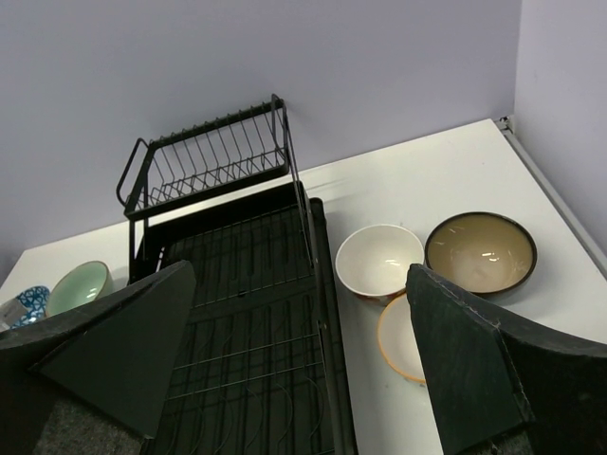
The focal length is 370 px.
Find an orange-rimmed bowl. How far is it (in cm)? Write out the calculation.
Location: (403, 336)
Opposite edges: (388, 303), (404, 377)
Apparent size = sqrt((404 - 388)^2 + (377 - 303)^2) = 76 px
True size: about 8.7 cm
Depth = focal length * true size / apparent size = 370 * 8.7 / 76 = 42.4 cm
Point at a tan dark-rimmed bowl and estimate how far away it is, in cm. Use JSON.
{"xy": [481, 250], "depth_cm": 47.8}
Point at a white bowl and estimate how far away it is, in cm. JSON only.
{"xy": [379, 261], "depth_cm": 52.9}
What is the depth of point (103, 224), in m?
0.846
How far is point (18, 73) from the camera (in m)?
0.601
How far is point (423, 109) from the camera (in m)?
0.675
